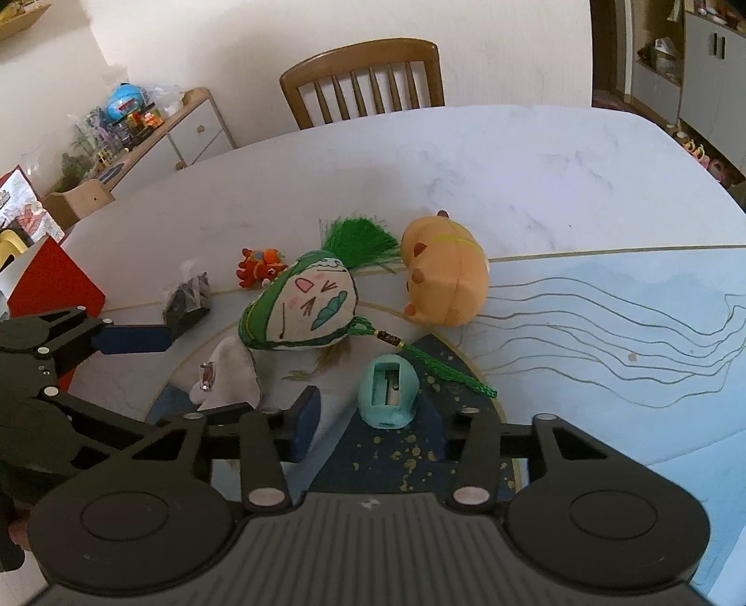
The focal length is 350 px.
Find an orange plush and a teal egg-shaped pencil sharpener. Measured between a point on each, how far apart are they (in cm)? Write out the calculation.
Orange plush: pixel (446, 264), depth ~ 16.7 cm
Teal egg-shaped pencil sharpener: pixel (387, 396), depth ~ 16.5 cm
Gap across the image ~ 7.0 cm
Depth gap = 16.7 - 16.5 = 0.2 cm
Total distance = sqrt(gap across the image**2 + depth gap**2) = sqrt(7.0**2 + 0.2**2) = 7.0 cm
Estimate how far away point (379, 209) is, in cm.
28.5
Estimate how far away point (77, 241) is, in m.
0.504
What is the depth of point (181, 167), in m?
0.812
